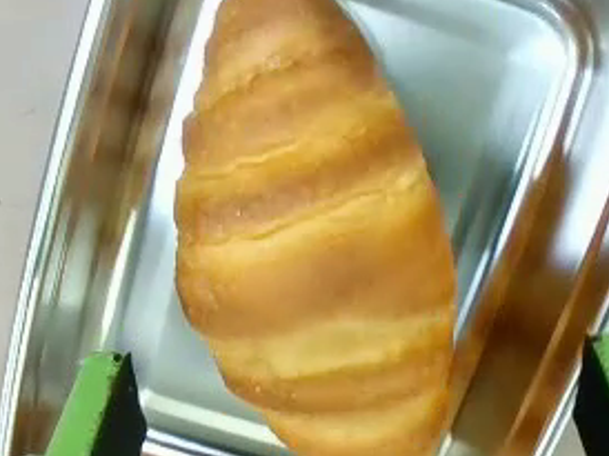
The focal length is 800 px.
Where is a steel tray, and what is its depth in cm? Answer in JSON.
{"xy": [534, 58], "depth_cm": 21.3}
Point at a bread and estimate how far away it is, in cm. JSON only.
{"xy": [312, 243], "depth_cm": 17.5}
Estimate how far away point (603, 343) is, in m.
0.139
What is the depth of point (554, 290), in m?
0.195
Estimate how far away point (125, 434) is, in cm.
13.8
